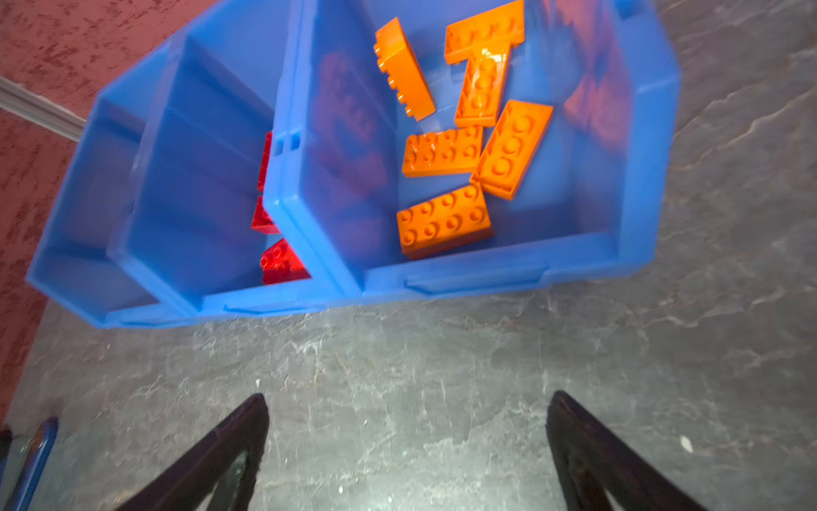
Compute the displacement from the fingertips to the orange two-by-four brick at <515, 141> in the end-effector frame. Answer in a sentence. I can touch the orange two-by-four brick at <515, 141> with my fingertips by moving 8.0 cm right, 6.0 cm up and 14.6 cm forward.
